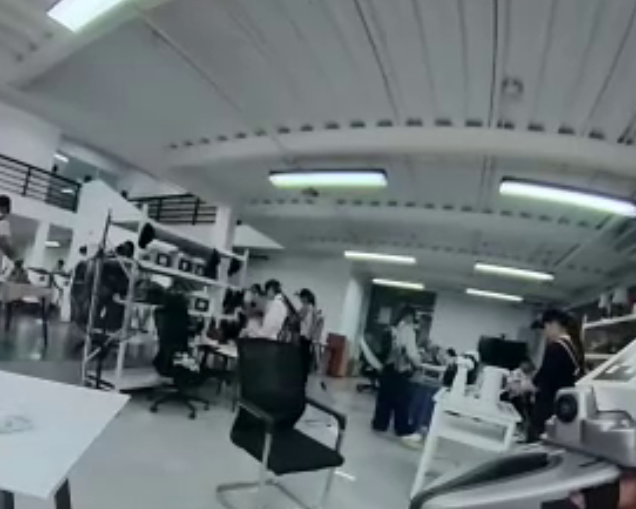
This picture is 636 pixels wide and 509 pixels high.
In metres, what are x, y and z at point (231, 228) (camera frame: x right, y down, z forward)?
(-1.287, -0.415, 5.307)

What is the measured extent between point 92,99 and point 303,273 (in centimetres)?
388.6

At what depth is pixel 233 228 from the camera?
17.565ft

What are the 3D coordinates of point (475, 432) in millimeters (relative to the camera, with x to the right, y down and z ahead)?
(1222, 1251, 2394)

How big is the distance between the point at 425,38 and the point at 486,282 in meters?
4.68

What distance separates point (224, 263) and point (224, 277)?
0.621 feet

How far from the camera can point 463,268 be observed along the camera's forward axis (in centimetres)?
587.1

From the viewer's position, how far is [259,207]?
5.41 meters

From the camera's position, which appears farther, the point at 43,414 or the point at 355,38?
the point at 355,38

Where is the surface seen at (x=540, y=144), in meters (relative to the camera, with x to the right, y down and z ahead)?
(1.804, -0.935, 2.803)

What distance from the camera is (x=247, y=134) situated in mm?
3670

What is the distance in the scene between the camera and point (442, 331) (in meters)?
6.13

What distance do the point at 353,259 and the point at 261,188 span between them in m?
1.87

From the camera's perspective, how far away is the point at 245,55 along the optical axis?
8.070ft

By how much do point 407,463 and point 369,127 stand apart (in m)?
3.13

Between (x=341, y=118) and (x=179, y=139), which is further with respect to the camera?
(x=179, y=139)

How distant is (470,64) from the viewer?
2.29 meters

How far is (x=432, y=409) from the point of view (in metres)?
4.10

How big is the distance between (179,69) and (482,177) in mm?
3033

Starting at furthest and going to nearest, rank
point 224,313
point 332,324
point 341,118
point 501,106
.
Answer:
point 332,324 → point 224,313 → point 341,118 → point 501,106

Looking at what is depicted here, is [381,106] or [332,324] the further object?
[332,324]

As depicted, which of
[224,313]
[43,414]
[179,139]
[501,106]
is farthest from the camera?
[224,313]

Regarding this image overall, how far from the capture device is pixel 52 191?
6466mm
